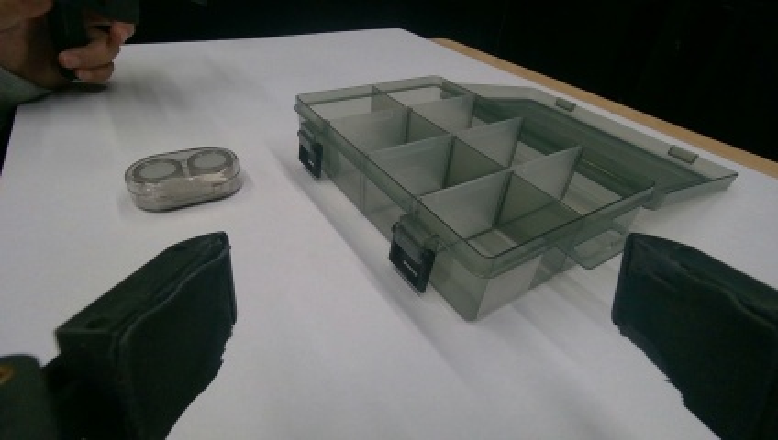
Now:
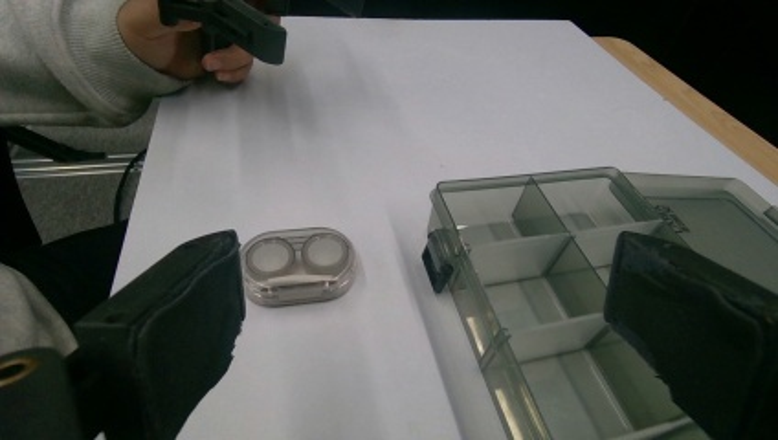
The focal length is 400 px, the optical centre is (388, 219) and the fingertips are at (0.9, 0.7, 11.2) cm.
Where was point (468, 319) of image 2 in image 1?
[352, 194]
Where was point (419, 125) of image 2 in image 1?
[283, 94]
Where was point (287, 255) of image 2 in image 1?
[173, 168]
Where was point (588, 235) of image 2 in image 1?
[427, 109]
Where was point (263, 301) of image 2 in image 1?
[157, 206]
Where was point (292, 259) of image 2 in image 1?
[179, 168]
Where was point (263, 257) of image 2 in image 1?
[150, 171]
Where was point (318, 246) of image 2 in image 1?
[202, 159]
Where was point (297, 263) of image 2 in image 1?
[184, 170]
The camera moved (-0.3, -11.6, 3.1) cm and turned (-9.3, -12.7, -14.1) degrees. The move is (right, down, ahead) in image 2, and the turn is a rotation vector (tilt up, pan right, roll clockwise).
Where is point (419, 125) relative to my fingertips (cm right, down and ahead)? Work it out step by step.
Same point in image 1: (283, 94)
Lens distortion: small
With the camera's turn undone = (283, 94) rotated by (9.3, 12.7, 14.1) degrees = (412, 10)
Parallax in y = 10 - 125 = -115 px
Pixels from centre = 10 - 219 = -209 px
Depth = (focal length · move down - pixels from centre · move ahead) / parallax = (400 · (-11.6) - (-209) · 3.1) / (-115) = (-4640 - (-647.9)) / (-115) = -3992.1 / (-115) = 34.7 cm
Right of the camera = (x - centre x) · depth / focal length = (419 - 388) · 34.7 / 400 = 2.7 cm
Down from the camera = (y - centre y) · depth / focal length = (125 - 219) · 34.7 / 400 = -8.2 cm
Offset = (right, down, depth) - fingertips = (2.7, -8.2, 34.7) - (0.9, 0.7, 11.2) = (1.8, -8.9, 23.5) cm
Between the fingers? no
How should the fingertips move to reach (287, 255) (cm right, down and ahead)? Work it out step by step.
Same point in image 1: (173, 168)
Lens distortion: small
With the camera's turn undone = (173, 168) rotated by (9.3, 12.7, 14.1) degrees = (295, 69)
Parallax in y = 69 - 255 = -186 px
Pixels from centre = 69 - 219 = -150 px
Depth = (focal length · move down - pixels from centre · move ahead) / parallax = (400 · (-11.6) - (-150) · 3.1) / (-186) = (-4640 - (-465)) / (-186) = -4175 / (-186) = 22.4 cm
Right of the camera = (x - centre x) · depth / focal length = (287 - 388) · 22.4 / 400 = -5.7 cm
Down from the camera = (y - centre y) · depth / focal length = (255 - 219) · 22.4 / 400 = 2.0 cm
Offset = (right, down, depth) - fingertips = (-5.7, 2.0, 22.4) - (0.9, 0.7, 11.2) = (-6.6, 1.3, 11.2) cm
Between the fingers? no
